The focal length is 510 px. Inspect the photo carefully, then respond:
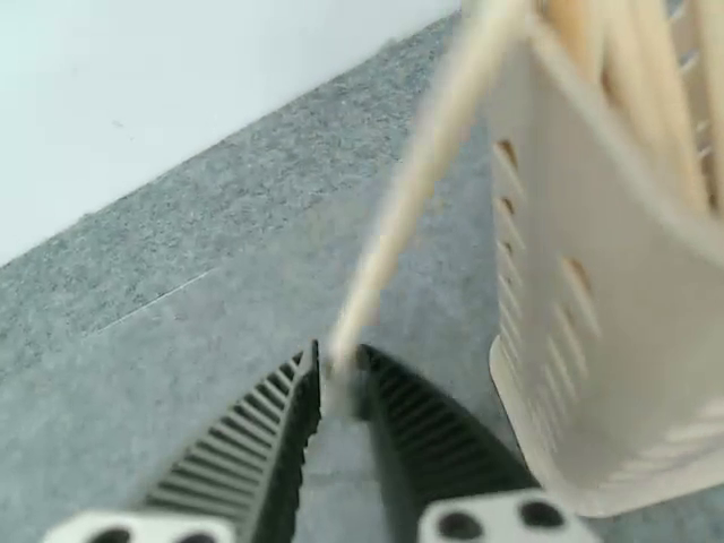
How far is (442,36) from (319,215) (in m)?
0.148

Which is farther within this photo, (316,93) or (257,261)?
(316,93)

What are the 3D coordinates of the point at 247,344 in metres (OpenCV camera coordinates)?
(-0.053, 0.034, 0.239)

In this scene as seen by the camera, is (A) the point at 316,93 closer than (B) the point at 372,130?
No

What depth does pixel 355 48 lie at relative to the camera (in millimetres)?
323

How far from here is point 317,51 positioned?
314mm

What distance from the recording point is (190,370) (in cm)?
23.9

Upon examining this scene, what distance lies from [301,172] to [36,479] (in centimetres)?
19.6

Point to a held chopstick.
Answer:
(420, 182)

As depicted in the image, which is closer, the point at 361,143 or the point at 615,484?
the point at 615,484

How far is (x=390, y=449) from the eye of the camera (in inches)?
3.58

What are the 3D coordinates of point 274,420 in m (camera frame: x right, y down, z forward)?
(-0.016, 0.028, 0.097)

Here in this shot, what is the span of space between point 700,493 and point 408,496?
0.141 metres

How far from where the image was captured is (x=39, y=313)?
281mm

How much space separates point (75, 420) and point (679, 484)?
0.248 meters

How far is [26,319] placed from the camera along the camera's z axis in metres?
0.281

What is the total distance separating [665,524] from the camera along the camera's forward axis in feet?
0.542

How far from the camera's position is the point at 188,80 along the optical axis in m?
0.289
